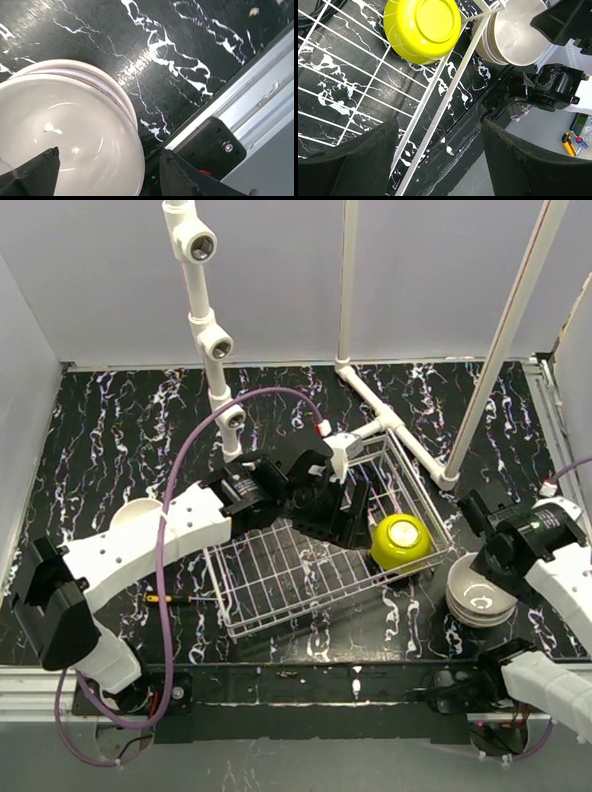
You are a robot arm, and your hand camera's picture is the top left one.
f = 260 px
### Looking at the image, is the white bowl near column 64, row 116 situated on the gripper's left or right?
left

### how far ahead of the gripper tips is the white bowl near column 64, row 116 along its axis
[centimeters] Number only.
5.8

